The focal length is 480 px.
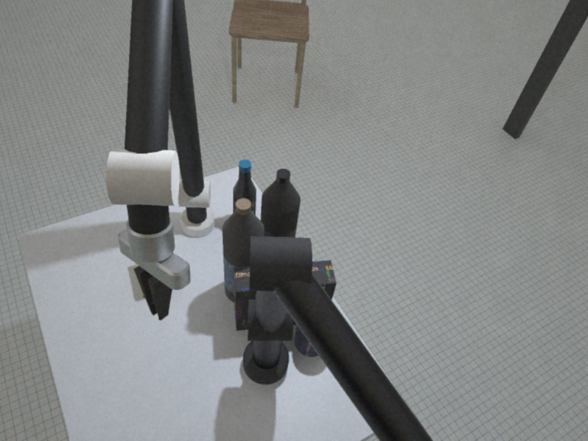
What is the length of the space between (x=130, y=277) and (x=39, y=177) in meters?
1.547

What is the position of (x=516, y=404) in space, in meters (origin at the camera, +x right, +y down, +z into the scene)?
(0.858, 0.711, 1.862)

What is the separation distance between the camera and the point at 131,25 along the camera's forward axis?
61.5 centimetres

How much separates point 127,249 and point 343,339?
1.071 feet

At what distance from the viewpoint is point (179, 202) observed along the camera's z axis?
3.894 feet

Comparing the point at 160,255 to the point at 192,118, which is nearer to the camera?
the point at 160,255

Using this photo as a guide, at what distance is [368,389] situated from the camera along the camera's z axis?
2.071ft

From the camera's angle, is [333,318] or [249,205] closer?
[333,318]

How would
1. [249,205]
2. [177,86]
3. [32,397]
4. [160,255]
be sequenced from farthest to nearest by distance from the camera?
[32,397]
[249,205]
[177,86]
[160,255]

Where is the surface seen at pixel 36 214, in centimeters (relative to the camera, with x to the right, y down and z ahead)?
(-120.5, -2.8, 225.7)

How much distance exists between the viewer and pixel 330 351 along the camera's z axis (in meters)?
0.639

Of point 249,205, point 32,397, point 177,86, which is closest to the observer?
point 177,86

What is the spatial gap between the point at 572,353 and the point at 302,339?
5.076ft

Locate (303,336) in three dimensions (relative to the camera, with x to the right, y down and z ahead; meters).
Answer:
(0.021, 0.249, 1.032)

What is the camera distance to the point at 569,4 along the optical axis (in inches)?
94.25

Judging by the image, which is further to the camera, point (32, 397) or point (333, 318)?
point (32, 397)

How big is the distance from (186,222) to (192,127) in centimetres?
34.7

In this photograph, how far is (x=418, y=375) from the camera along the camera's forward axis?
75.04 inches

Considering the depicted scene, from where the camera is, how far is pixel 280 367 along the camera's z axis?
3.381ft

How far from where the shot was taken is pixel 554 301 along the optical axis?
7.190ft

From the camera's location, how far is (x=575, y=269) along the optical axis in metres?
2.325

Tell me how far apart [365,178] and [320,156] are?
0.285 m

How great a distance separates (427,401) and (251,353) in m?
1.074
